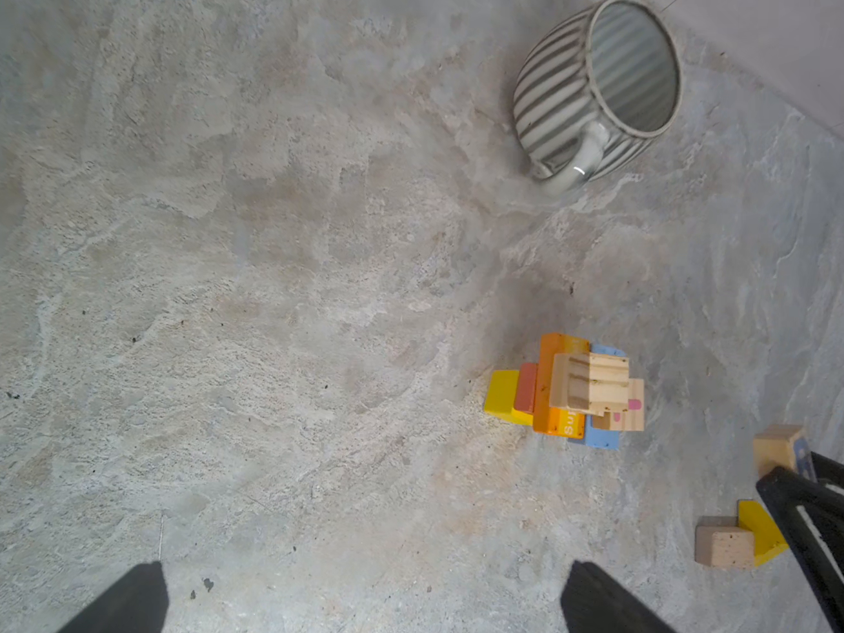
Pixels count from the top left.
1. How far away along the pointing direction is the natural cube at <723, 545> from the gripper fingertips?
7.9 inches.
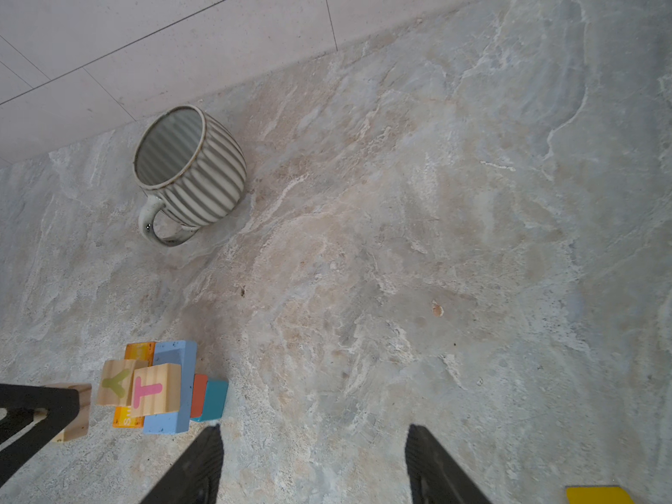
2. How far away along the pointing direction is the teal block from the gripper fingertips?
4.6 inches.
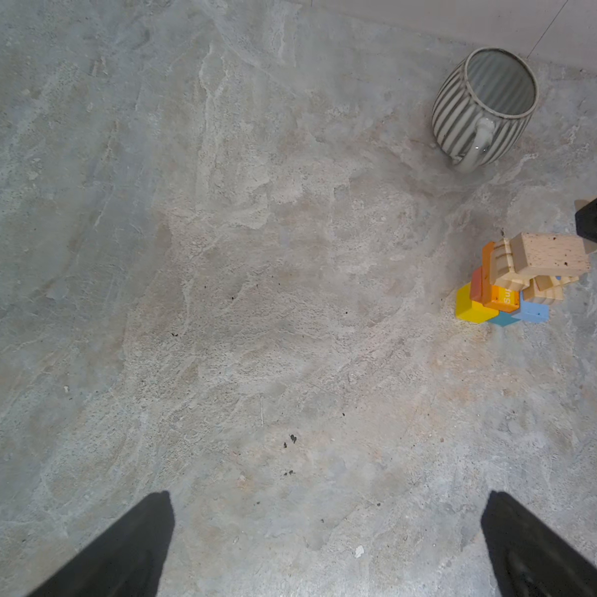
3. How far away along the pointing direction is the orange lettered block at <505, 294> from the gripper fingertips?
8.5 inches.
